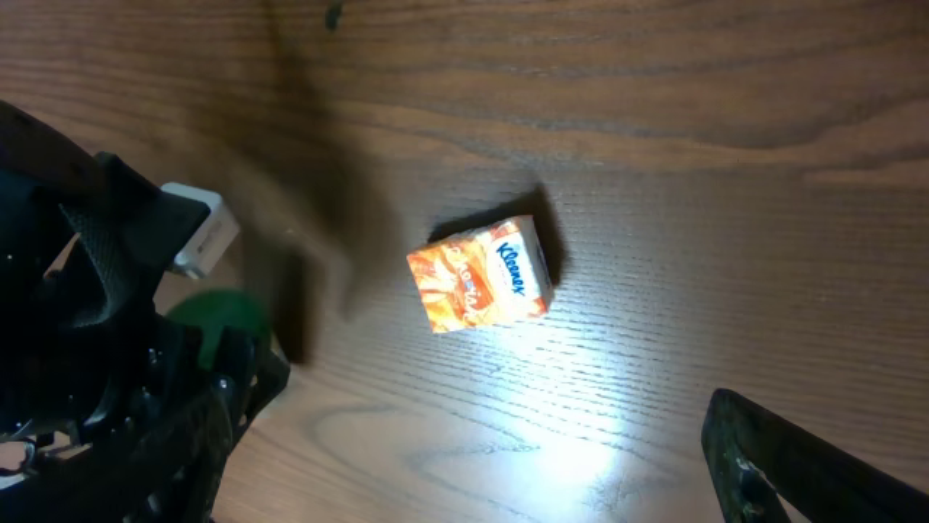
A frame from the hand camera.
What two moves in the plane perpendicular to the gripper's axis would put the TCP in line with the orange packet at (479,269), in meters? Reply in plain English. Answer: Aligning the claw with the orange packet at (479,269) in the tool frame takes 0.010 meters to the right and 0.039 meters down.
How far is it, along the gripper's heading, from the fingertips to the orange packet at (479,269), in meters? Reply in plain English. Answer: The orange packet at (479,269) lies ahead of the gripper tips, along the gripper axis, by 0.156 meters.
